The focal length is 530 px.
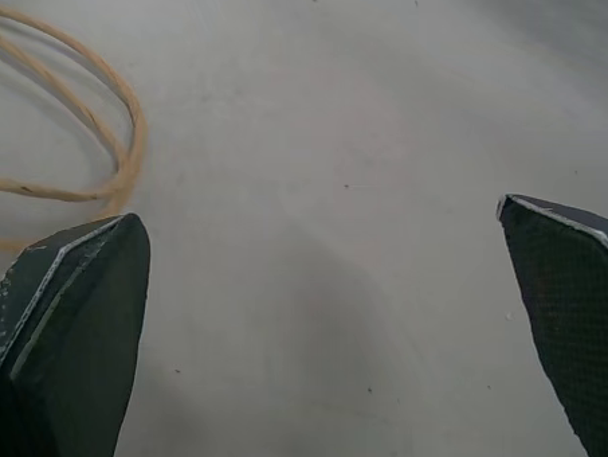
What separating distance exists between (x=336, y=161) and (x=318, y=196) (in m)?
0.016

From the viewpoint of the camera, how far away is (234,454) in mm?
114

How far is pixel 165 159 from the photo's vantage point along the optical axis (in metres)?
0.153

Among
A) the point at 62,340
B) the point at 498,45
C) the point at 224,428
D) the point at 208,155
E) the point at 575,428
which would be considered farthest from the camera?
the point at 498,45

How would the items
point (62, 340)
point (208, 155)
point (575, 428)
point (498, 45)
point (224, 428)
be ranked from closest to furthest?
1. point (62, 340)
2. point (575, 428)
3. point (224, 428)
4. point (208, 155)
5. point (498, 45)

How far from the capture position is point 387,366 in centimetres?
13.6

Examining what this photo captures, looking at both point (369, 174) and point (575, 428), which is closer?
point (575, 428)

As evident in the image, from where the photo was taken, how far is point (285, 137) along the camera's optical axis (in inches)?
6.71

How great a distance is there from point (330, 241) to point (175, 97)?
6.8 cm

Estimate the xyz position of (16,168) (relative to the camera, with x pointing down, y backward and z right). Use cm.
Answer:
(-1.6, -13.6, -7.7)

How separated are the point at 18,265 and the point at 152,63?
12.1cm

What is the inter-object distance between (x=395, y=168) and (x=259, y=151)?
0.149 ft

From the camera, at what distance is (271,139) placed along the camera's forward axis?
0.169 meters

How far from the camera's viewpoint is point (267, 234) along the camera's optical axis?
0.488ft

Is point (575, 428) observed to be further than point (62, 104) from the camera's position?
No

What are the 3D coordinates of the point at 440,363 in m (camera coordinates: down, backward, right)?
(0.034, -0.139, 0.035)

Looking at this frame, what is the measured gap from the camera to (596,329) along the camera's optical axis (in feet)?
0.246

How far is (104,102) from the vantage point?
0.516 ft

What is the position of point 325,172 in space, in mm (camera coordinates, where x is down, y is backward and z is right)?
(-18, -167, 7)

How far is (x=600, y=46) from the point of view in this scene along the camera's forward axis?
0.262 meters

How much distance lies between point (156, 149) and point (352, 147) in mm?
64
